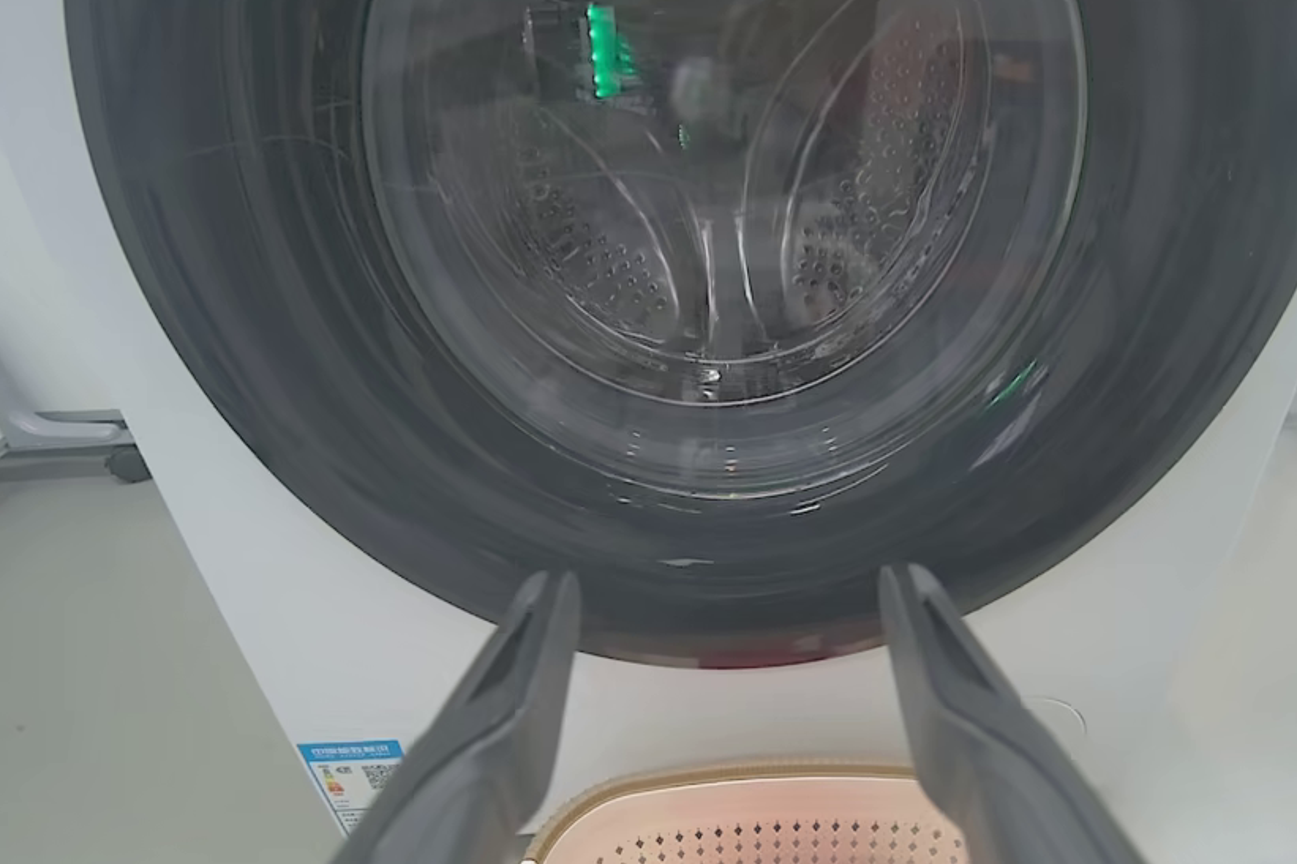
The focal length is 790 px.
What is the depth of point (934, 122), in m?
0.335
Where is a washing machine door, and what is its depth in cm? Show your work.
Pixel: (228, 376)
Edges: (138, 284), (1294, 284)
Apparent span = 1294 - 138 = 1156 px
Actual span ≈ 44.8 cm
Distance = focal length · actual span / apparent span = 790 · 44.8 / 1156 = 30.6 cm
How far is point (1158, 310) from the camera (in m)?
0.315
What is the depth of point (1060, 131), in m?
0.317
